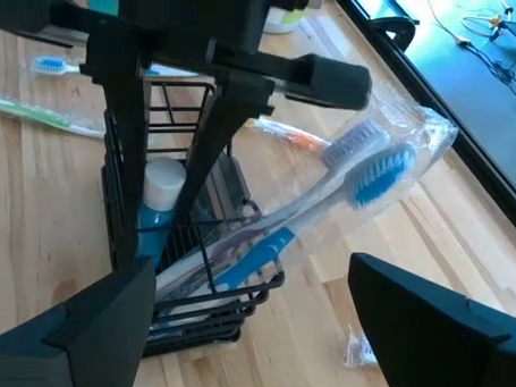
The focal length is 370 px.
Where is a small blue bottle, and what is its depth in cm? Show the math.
Location: (165, 176)
Endpoints: (140, 206), (173, 216)
Size in the image = √((173 − 140)² + (216 − 206)²) = 34 px
True size ≈ 1.8 cm
Distance = focal length × true size ÷ size in the image = 370 × 1.8 ÷ 34 = 19.6 cm
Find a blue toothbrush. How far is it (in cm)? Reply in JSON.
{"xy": [377, 175], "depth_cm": 13.7}
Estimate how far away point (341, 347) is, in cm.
28.2
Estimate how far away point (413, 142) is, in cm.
13.1
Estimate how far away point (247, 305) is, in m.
0.20
